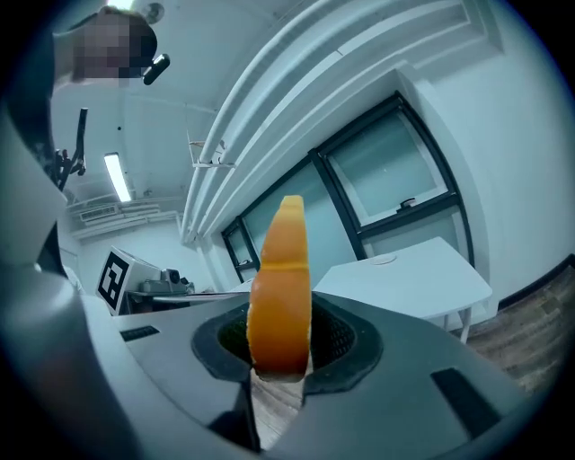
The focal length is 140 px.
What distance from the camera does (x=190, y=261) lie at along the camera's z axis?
2965 millimetres

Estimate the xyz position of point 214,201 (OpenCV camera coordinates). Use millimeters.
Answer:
(-1151, -398, 1922)

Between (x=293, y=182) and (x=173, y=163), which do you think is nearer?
(x=293, y=182)

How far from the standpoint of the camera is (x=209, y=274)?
9.813ft

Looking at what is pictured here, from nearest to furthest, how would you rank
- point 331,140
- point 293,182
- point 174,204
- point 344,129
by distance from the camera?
point 344,129
point 331,140
point 293,182
point 174,204

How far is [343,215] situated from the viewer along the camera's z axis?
1.122m

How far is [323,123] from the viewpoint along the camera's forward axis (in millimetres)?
854

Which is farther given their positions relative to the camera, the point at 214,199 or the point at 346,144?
the point at 214,199

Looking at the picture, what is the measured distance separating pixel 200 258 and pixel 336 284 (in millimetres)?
3485

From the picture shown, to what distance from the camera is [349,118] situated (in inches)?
33.94

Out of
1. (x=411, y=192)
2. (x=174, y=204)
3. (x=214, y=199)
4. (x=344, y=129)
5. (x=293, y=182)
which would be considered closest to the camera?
(x=411, y=192)

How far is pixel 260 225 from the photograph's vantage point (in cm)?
206.3

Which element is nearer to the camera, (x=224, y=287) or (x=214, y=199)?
(x=214, y=199)

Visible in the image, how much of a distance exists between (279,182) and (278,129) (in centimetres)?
63.5

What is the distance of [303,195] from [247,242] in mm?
1335

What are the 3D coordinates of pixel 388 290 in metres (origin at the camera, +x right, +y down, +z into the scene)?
(0.418, 0.265, 0.465)

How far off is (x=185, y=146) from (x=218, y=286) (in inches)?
122.54

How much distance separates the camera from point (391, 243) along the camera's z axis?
99.5cm

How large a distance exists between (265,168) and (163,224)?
3367mm

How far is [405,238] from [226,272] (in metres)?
3.092

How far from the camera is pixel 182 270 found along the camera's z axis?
2.752 m

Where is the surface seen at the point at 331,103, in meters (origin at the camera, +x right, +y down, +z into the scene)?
(0.294, -0.864, 0.730)

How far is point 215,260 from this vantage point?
2886mm
